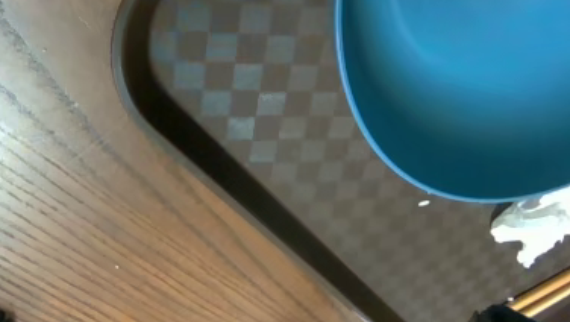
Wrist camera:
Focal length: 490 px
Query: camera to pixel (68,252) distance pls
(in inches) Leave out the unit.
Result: 9.1
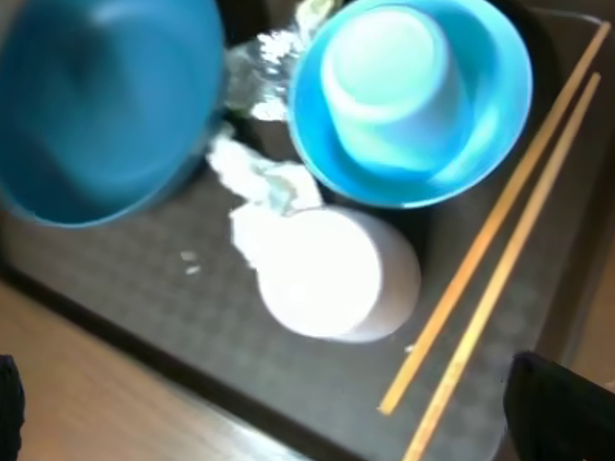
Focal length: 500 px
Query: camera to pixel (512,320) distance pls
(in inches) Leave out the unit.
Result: 10.8
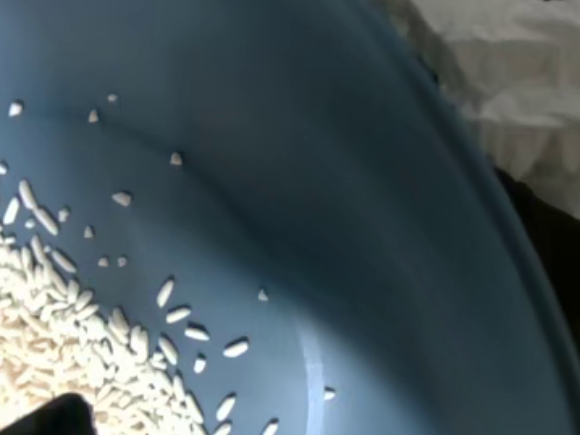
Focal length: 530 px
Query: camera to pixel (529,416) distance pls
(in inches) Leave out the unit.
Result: 3.0
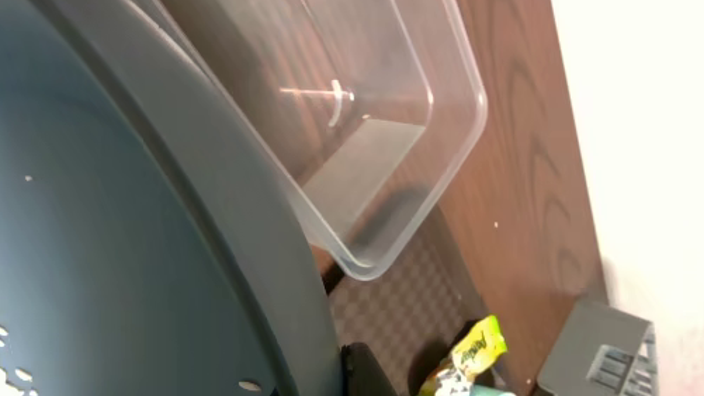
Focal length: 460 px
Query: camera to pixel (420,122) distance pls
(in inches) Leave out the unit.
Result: 11.4
